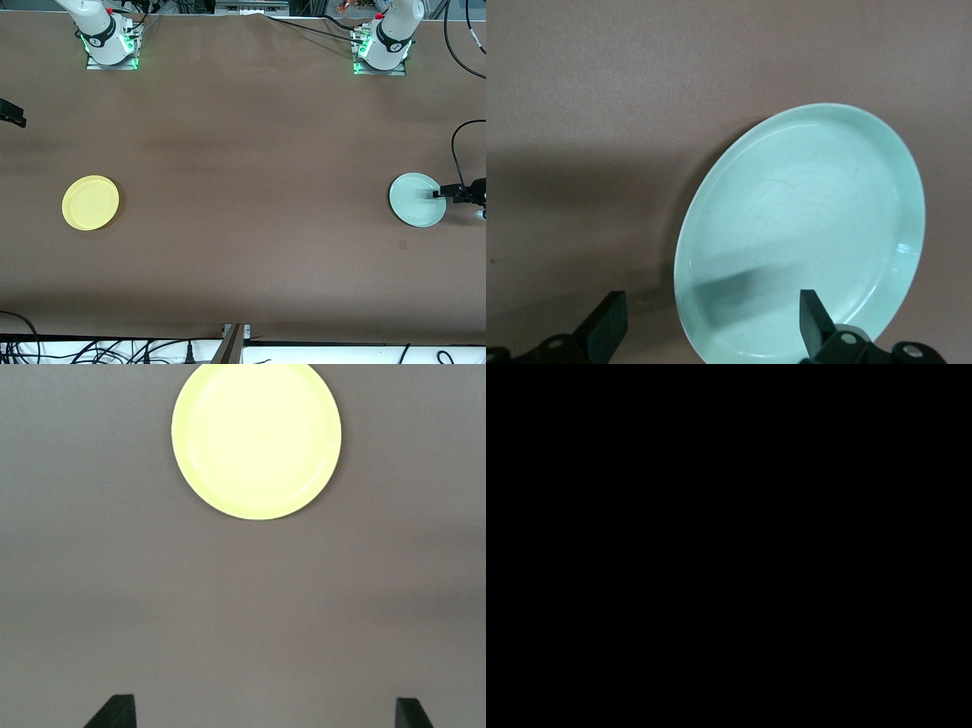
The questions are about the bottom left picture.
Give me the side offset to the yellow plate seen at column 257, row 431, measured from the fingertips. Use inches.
Left by 1.3 in.
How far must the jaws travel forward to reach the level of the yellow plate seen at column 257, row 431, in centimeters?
About 35.1 cm.
